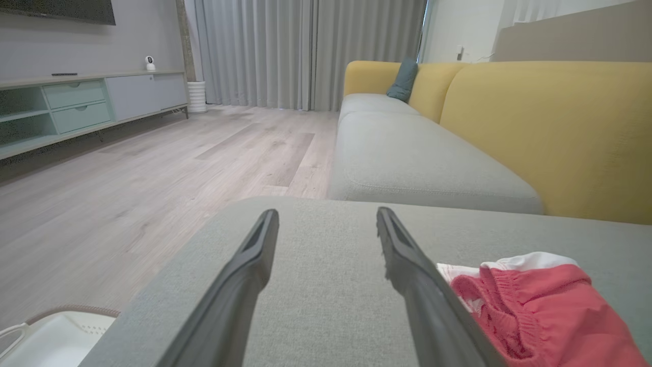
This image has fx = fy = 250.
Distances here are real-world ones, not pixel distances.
Prompt: Distance, pixel column 420, row 195 to pixel column 120, row 220? Round it.
Response: 1.17 m

Prompt: Distance, pixel column 538, row 177 to pixel column 313, row 101? Round it.
Response: 3.37 m

Prompt: Distance, pixel column 151, row 135 to pixel column 95, row 61? Round it.
Response: 0.74 m

Prompt: From where this photo was taken, how far away is pixel column 120, row 220? Round it.
Response: 1.02 m

Prompt: Is pixel column 313, row 101 more remote from the camera than pixel column 538, row 177?
Response: Yes

